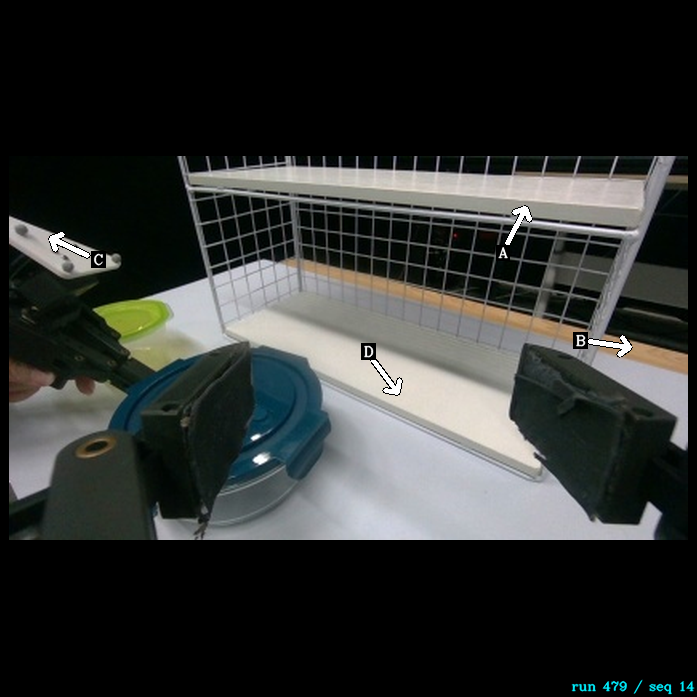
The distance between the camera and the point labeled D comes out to 34.3 cm.
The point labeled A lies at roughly 19.7 cm from the camera.
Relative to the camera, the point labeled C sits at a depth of 24.8 cm.
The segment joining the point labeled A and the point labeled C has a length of 31.8 cm.
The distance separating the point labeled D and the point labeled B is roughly 31.7 cm.
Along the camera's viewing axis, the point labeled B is 43.0 cm out.
